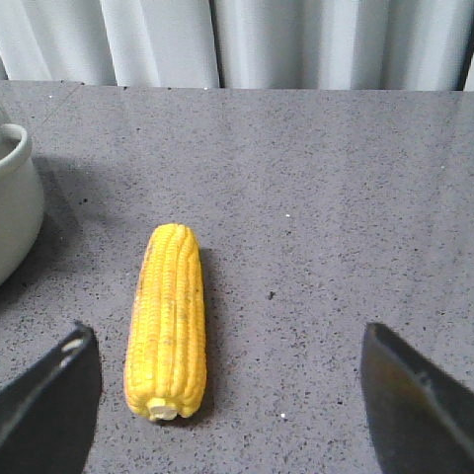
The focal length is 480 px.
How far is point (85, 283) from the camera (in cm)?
40.3
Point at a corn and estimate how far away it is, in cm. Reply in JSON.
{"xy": [164, 367], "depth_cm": 28.4}
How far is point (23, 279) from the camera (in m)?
0.41
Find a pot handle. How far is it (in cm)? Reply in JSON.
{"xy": [9, 138], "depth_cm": 36.6}
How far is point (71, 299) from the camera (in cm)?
39.1
